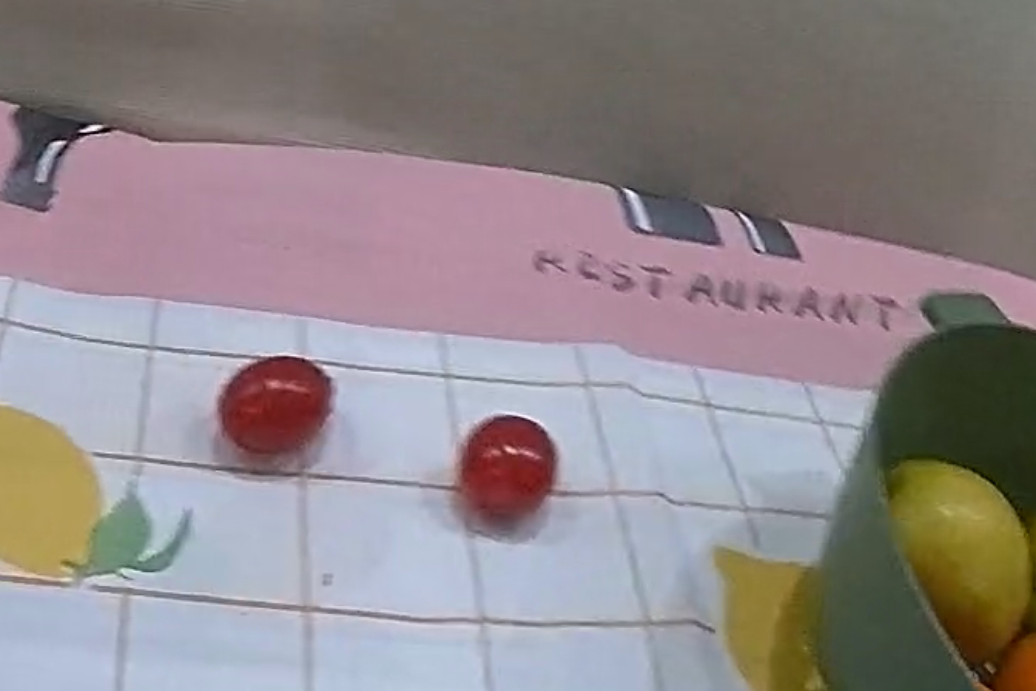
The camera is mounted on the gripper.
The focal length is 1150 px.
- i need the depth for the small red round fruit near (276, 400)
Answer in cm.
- Roughly 32.5 centimetres from the viewpoint.
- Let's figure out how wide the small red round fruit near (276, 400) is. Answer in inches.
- About 1.3 inches.
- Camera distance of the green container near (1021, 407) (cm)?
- Roughly 36.5 centimetres.
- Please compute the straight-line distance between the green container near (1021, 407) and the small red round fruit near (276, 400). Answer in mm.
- approx 248 millimetres
